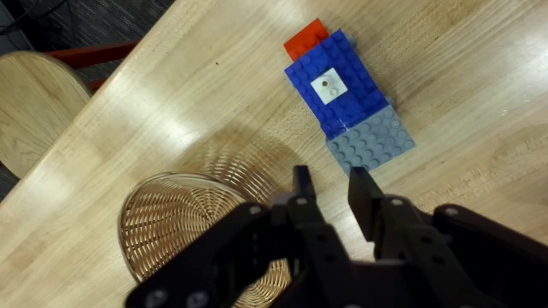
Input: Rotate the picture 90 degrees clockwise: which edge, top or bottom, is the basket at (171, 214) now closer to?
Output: top
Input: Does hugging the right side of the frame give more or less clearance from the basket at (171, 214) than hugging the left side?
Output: more
